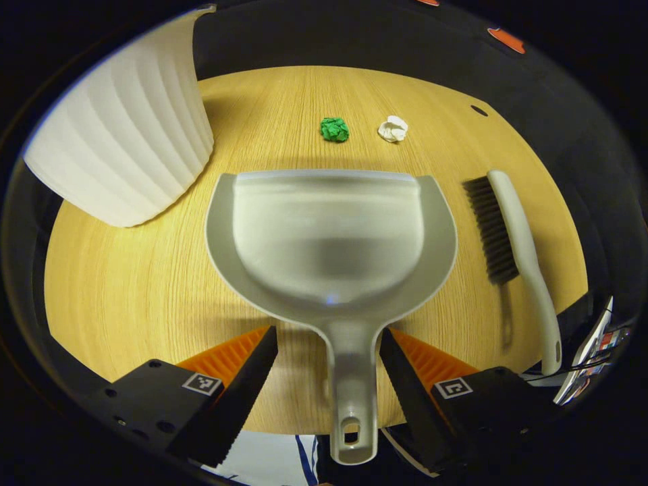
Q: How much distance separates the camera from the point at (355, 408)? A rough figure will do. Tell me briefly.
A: Measured from the camera, the point at (355, 408) is 9 centimetres away.
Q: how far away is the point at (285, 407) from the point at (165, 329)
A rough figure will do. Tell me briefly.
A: The real-world distance between the point at (165, 329) and the point at (285, 407) is approximately 14 centimetres.
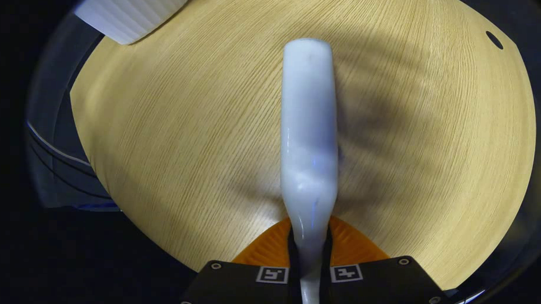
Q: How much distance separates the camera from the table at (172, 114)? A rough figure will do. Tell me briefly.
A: Measured from the camera, the table at (172, 114) is 19 centimetres away.
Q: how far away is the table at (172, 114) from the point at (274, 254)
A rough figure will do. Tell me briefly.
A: The real-world distance between the point at (274, 254) and the table at (172, 114) is approximately 18 centimetres.
